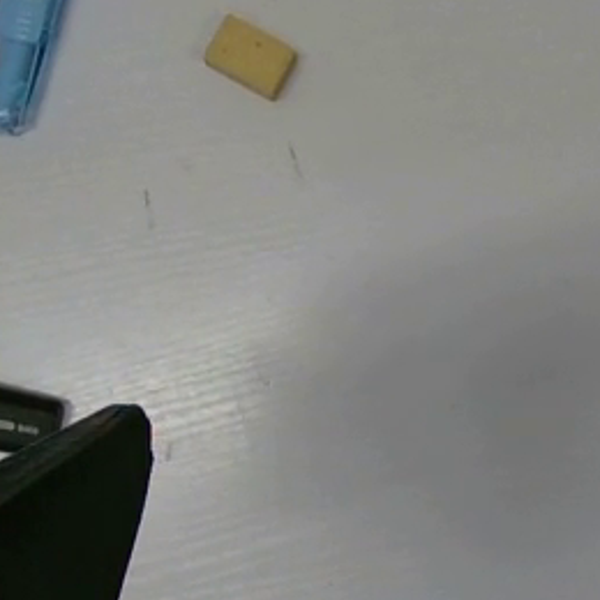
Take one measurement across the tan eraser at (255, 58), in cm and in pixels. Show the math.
True size ~ 3.3 cm
Edge pixels: (216, 37), (287, 76)
Size in pixels = sqrt((287 - 216)**2 + (76 - 37)**2) = 81 px
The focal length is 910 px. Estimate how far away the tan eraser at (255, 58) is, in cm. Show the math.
Depth = focal length * true size / size in pixels = 910 * 3.3 / 81 = 37.1 cm
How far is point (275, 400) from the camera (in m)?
0.382
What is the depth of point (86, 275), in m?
0.375
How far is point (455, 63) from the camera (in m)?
0.392
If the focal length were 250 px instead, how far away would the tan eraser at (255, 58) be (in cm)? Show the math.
Depth = focal length * true size / size in pixels = 250 * 3.3 / 81 = 10.2 cm
